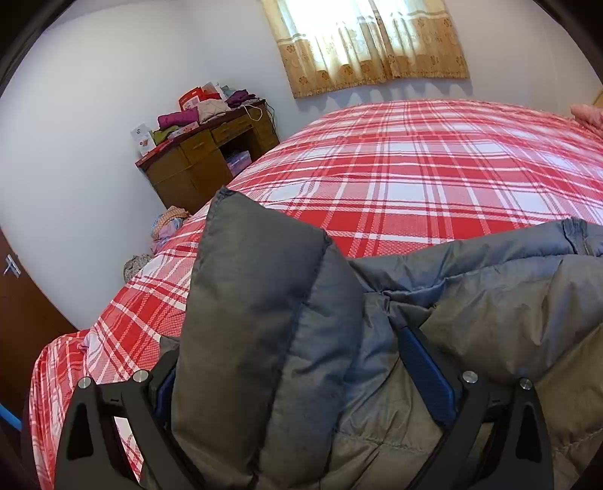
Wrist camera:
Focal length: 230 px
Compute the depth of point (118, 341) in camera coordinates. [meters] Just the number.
0.177
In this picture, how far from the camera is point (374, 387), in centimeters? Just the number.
8.8
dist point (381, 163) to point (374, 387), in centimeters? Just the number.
28.5
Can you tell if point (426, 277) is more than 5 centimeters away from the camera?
yep
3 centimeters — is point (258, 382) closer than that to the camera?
nope
